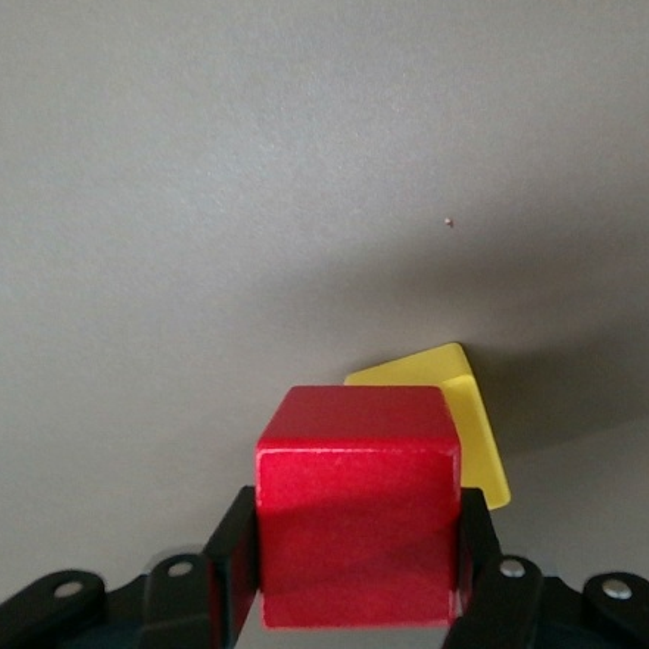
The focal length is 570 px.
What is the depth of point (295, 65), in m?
0.22
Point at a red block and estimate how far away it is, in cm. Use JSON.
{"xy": [358, 508], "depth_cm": 14.1}
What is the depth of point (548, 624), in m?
0.10
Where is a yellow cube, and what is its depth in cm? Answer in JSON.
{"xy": [473, 409], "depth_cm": 19.4}
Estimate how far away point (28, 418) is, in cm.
24.3
